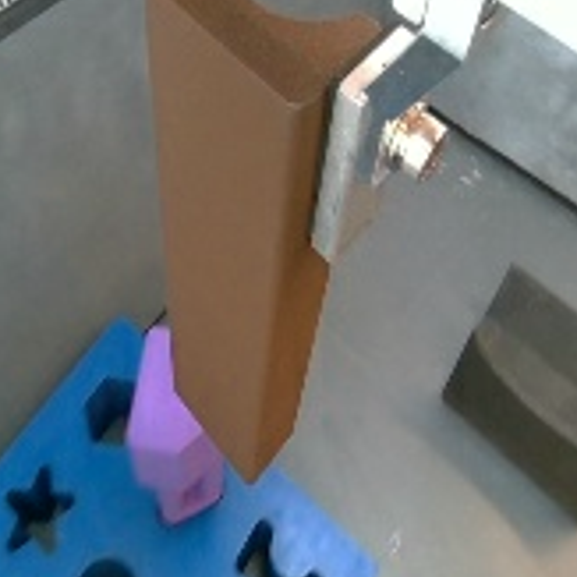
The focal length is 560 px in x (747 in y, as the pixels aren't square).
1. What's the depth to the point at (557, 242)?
Depth: 56.0cm.
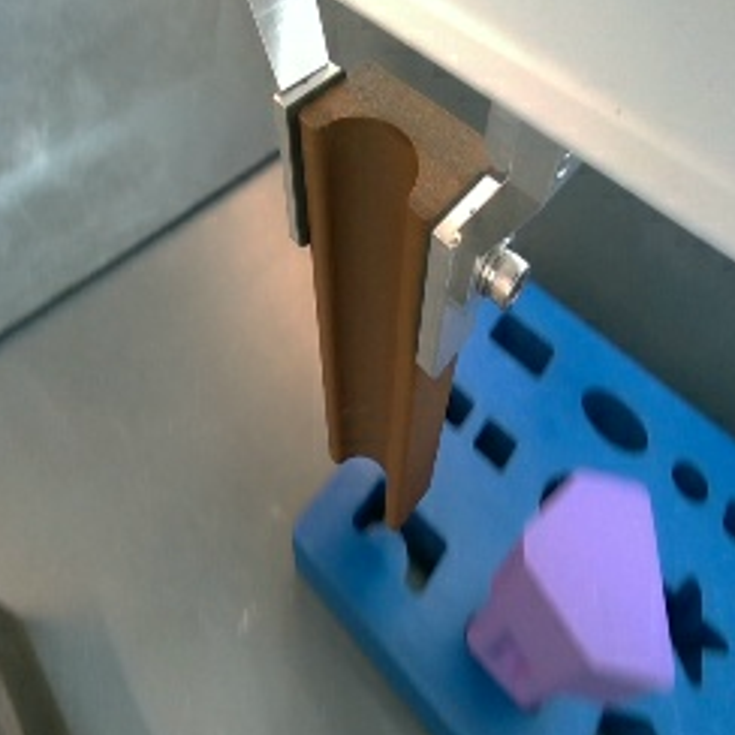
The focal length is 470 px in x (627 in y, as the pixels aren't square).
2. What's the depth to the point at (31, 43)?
Depth: 37.2cm.
